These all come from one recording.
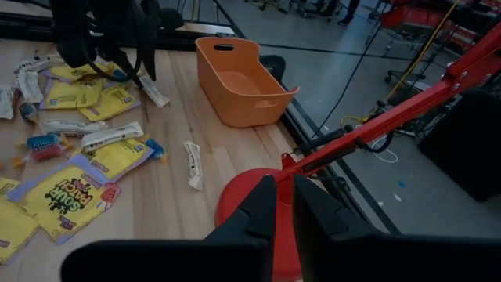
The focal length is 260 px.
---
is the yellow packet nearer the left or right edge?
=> left
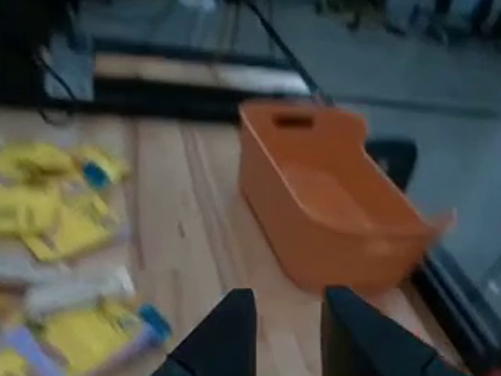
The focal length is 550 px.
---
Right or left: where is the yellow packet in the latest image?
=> left
